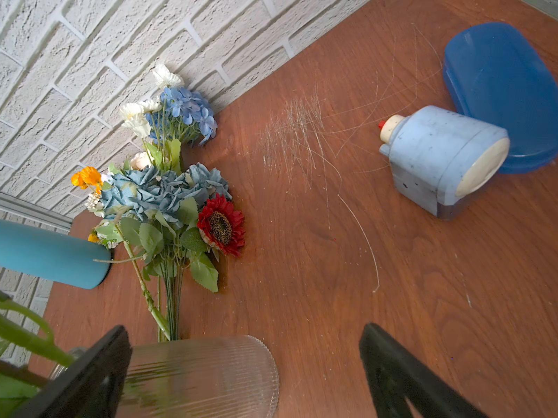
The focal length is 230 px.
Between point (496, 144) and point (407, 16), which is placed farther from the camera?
point (407, 16)

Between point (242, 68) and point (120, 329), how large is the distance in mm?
517

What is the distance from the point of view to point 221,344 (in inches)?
9.06

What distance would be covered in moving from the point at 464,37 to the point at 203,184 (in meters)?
0.357

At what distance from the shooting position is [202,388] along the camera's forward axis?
0.596ft

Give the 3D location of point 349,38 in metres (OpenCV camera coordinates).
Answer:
(0.114, -0.264, 0.405)

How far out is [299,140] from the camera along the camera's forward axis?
1.234 ft

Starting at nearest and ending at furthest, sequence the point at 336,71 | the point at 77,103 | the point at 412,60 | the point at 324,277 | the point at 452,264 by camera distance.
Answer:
the point at 452,264
the point at 324,277
the point at 412,60
the point at 336,71
the point at 77,103

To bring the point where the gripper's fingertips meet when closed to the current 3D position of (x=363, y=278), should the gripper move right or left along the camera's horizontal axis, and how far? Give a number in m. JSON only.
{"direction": "right", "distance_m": 0.100}

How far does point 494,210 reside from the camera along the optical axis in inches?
9.42

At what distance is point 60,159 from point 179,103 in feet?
1.194

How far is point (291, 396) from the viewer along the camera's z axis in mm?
254

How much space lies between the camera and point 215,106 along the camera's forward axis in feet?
1.748

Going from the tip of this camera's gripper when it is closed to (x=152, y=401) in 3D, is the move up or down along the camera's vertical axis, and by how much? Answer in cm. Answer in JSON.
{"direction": "down", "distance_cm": 7.1}

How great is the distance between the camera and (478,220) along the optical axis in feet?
0.792

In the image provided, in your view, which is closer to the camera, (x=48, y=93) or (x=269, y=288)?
(x=269, y=288)

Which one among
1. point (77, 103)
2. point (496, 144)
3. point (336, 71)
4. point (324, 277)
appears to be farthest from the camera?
point (77, 103)

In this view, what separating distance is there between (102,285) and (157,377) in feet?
1.555

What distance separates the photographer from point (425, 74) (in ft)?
1.037

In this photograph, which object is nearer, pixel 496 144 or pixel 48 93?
pixel 496 144

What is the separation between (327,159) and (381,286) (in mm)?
164

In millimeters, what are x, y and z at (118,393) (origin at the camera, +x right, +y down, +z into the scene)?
(-59, 64, 80)

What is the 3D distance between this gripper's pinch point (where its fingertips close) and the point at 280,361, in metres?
0.208

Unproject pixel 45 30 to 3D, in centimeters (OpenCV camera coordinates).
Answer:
(-39.3, -28.2, 33.7)

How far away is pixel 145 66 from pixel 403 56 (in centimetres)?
44.4

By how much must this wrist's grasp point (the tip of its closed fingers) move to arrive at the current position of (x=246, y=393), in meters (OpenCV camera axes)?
(-0.018, 0.110, 0.122)

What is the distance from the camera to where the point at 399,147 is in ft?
0.702
